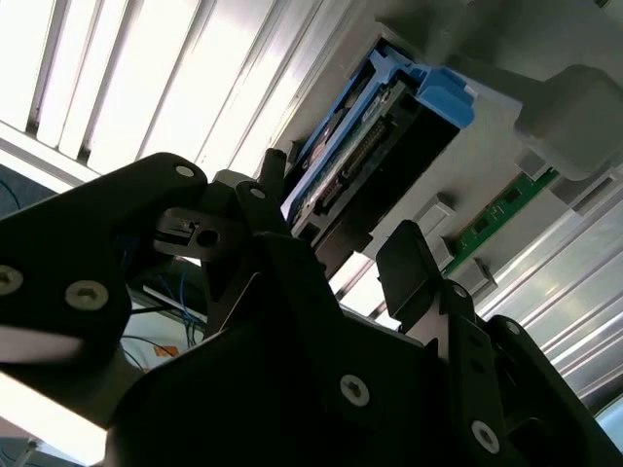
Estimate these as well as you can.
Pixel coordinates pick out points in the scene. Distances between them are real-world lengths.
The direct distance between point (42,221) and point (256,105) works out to nine inches.
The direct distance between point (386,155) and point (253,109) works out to seven inches.
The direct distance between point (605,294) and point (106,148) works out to seventeen inches.
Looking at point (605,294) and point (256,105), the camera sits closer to point (256,105).
